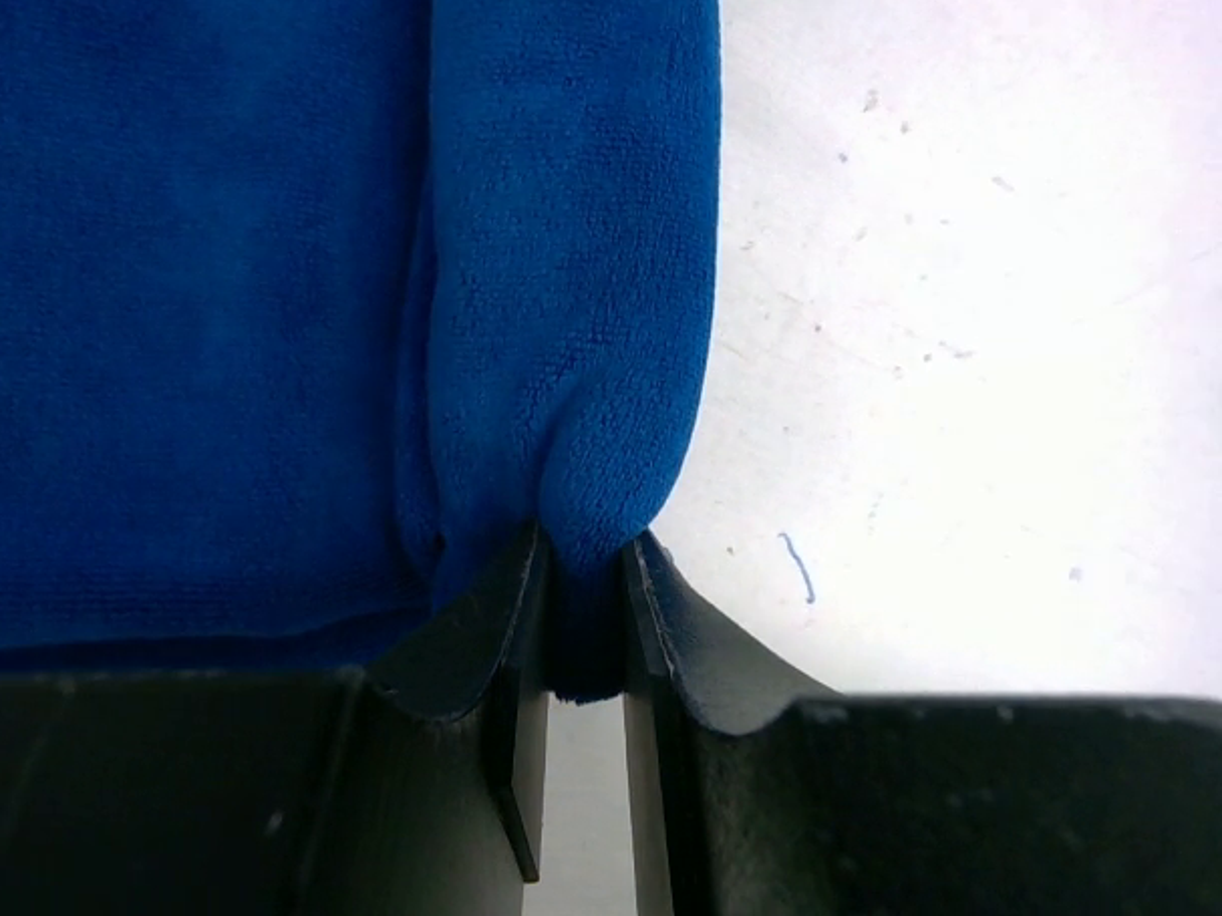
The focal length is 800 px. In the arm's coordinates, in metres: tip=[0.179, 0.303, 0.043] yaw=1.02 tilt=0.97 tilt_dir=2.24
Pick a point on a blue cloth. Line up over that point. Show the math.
Blue cloth: pixel (325, 244)
Spot straight below the gripper: (524, 528)
Error right in the image: about -0.045 m
Error up in the image: about 0.056 m
Image right, in the arm's axes = (cos(yaw), sin(yaw)) = (cos(1.02), sin(1.02)) = (0.523, 0.852)
Image up, in the arm's axes = (-sin(yaw), cos(yaw)) = (-0.852, 0.523)
Move = error right * image right + error up * image up = -0.045 * (0.523, 0.852) + 0.056 * (-0.852, 0.523) = (-0.071, -0.009) m
New position = tip + move = (0.179, 0.303) + (-0.071, -0.009) = (0.108, 0.294) m
Distance to move = sqrt((-0.071)^2 + (-0.009)^2) = 0.072 m
Lined up to begin with (within 0.02 m)? 0.072 >= 0.02, so no
